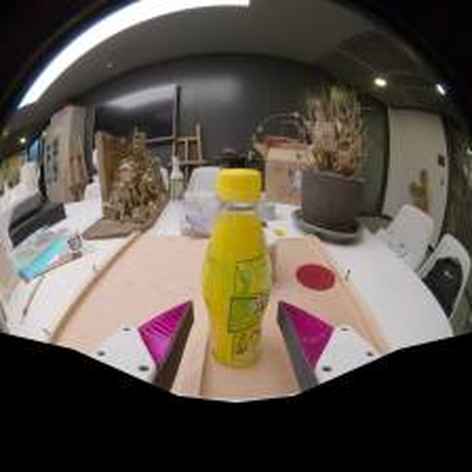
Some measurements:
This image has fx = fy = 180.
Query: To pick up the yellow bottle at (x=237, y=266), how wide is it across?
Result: 5.3 cm
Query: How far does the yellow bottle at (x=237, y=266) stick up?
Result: 22.3 cm
